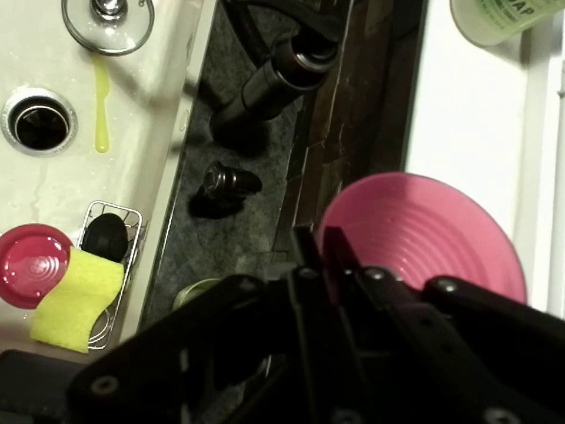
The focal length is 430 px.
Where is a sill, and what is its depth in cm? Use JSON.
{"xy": [468, 118], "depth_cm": 32.9}
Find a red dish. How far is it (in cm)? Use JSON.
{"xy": [29, 265], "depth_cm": 64.6}
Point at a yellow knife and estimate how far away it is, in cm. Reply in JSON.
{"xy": [102, 112], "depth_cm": 72.7}
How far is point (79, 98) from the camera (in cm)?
71.9
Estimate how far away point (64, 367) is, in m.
0.445
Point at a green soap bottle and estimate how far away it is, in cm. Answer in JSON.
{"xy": [497, 18], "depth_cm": 31.1}
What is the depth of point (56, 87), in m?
0.709
